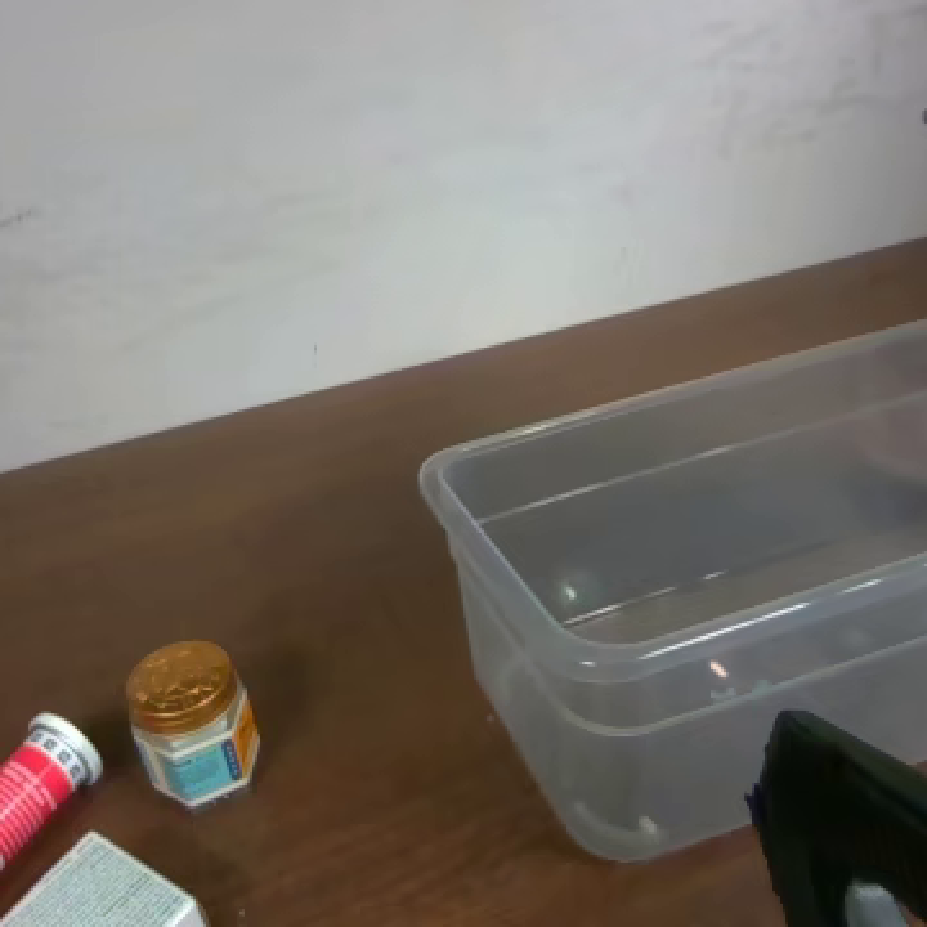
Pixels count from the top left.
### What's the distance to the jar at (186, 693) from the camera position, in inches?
It's roughly 11.6 inches from the lens.

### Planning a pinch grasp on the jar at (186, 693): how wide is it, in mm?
Approximately 41 millimetres.

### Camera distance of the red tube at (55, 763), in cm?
I'd say 30.8 centimetres.

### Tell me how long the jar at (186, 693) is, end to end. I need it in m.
Approximately 0.060 metres.

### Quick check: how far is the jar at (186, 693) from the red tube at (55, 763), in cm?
They're about 6.1 centimetres apart.

